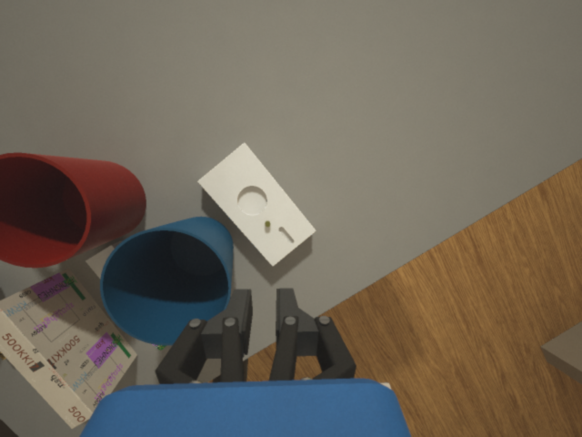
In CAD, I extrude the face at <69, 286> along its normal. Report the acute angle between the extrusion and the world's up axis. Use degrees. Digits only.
90

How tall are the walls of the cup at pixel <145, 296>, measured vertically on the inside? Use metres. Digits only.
0.119

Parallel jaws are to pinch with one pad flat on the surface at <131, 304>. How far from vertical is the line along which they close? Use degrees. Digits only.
85

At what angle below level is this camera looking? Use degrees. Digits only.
79

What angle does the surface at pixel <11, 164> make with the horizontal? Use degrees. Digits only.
90

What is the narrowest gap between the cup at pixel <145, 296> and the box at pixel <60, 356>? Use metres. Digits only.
0.098

